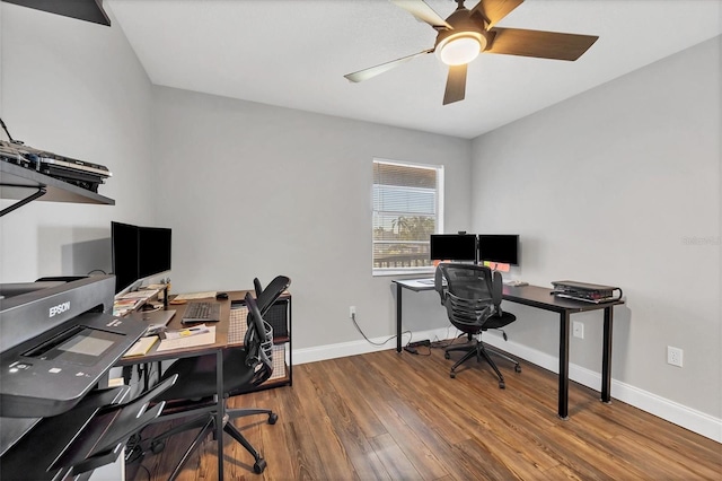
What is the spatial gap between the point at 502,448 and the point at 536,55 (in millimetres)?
2308

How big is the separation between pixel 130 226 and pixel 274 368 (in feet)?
5.28

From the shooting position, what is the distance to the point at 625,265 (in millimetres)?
2383

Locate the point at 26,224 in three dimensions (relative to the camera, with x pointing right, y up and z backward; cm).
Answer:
(-120, 6, -105)

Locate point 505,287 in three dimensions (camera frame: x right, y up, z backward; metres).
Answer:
(1.45, -0.47, -2.95)

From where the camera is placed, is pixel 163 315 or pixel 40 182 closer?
pixel 40 182

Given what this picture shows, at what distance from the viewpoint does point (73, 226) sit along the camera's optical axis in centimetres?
135

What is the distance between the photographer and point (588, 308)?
7.08 ft

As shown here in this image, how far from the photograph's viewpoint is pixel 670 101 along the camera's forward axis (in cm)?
213

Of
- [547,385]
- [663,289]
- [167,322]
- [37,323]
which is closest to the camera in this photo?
[37,323]

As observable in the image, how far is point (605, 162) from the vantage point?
2.52 metres

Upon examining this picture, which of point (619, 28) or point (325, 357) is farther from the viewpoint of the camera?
point (325, 357)

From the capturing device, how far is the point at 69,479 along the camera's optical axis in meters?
0.64

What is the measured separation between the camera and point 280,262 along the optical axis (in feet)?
9.72

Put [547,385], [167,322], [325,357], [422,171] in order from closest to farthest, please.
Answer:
[167,322] < [547,385] < [325,357] < [422,171]

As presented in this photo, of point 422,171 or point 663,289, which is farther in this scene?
point 422,171

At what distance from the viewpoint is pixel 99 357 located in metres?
0.62

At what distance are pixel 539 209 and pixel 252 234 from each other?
2.93 metres

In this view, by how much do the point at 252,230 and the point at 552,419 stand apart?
289 cm

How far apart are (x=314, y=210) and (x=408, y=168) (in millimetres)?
1348

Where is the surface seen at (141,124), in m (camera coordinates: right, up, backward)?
(-1.68, 0.88, -2.25)

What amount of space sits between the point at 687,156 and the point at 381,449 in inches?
113

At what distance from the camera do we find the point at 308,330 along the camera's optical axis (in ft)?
9.99
